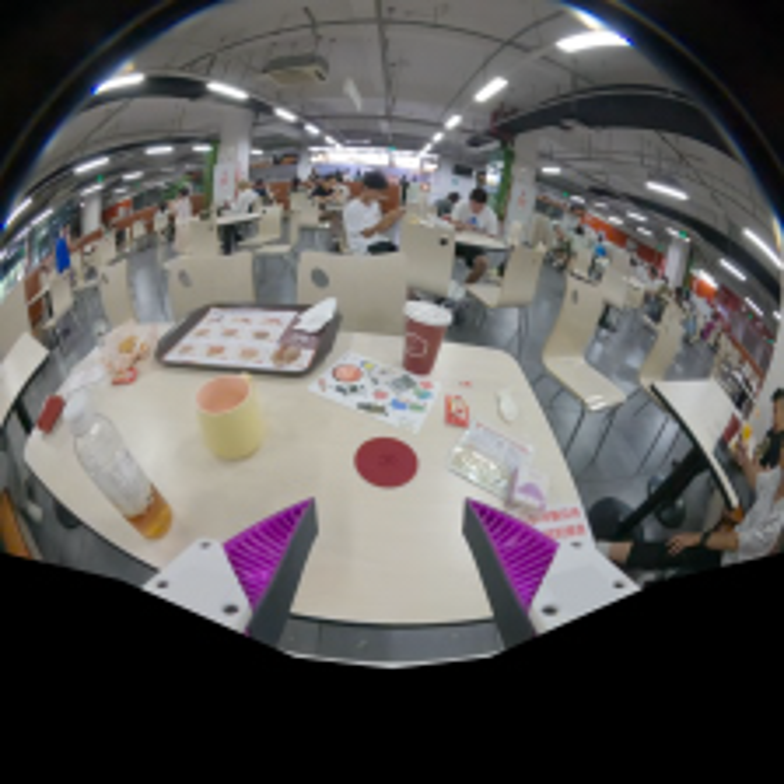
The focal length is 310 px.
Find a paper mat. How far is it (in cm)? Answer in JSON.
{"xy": [369, 386], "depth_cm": 57.0}
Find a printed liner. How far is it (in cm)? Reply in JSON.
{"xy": [246, 341], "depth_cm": 62.7}
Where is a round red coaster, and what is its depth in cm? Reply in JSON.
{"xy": [386, 460], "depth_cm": 43.9}
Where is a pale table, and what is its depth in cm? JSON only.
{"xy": [351, 526], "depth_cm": 34.7}
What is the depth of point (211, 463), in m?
0.381
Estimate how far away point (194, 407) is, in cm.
46.1
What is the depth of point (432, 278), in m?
1.835
